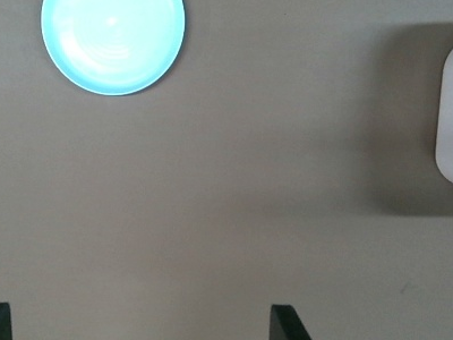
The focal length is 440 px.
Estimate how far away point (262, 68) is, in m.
0.579
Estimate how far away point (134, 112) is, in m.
0.596
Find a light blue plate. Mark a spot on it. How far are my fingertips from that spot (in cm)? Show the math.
Where the fingertips would meet: pixel (140, 329), depth ≈ 16.4 cm
Light blue plate: pixel (112, 11), depth ≈ 56.8 cm
Ahead = object depth - fingertip depth = 56.8 - 16.4 = 40.4 cm
Right of the fingertips ≈ -6.1 cm
Down from the fingertips ≈ -25.9 cm
Straight-line distance = √(ahead² + right² + down²) = √(40.4² + (-6.1)² + (-25.9)²) = 48.4 cm
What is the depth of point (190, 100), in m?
0.591
